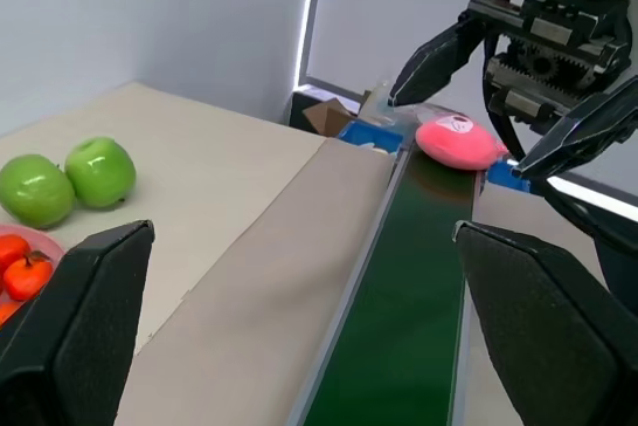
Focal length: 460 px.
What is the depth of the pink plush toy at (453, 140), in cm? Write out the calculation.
True size ≈ 10.3 cm
Endpoints: (425, 123), (492, 163)
Apparent size = √((492 - 425)² + (163 - 123)²) = 78 px
Distance from the camera = focal length · true size / apparent size = 460 · 10.3 / 78 = 60.7 cm
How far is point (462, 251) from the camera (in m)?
0.105
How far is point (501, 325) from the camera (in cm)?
8.6
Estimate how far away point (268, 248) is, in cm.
50.4
